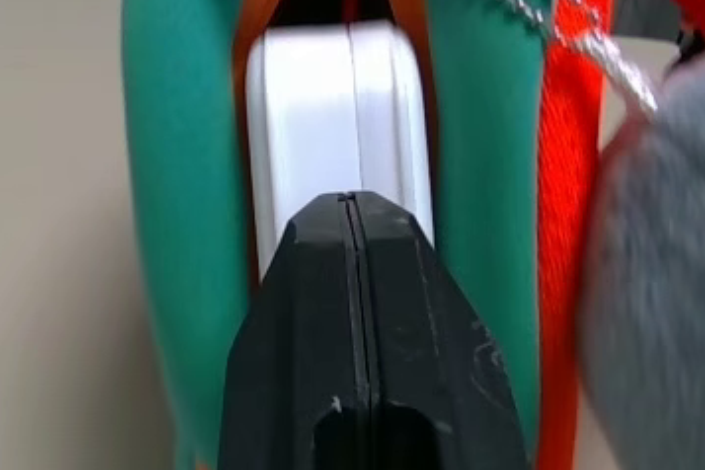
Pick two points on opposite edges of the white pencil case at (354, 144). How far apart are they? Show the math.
Actual span ≈ 3.1 cm
Edges: (249, 152), (424, 139)
Span in the image = √((424 − 249)² + (152 − 139)²) = 175 px
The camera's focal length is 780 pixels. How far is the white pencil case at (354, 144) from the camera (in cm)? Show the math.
Distance from the camera = focal length × actual span / span in the image = 780 × 3.1 / 175 = 13.8 cm
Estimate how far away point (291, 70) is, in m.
0.135
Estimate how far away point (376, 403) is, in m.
0.078
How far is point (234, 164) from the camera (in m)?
0.143
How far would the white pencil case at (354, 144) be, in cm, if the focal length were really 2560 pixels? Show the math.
Distance from the camera = focal length × actual span / span in the image = 2560 × 3.1 / 175 = 45.3 cm
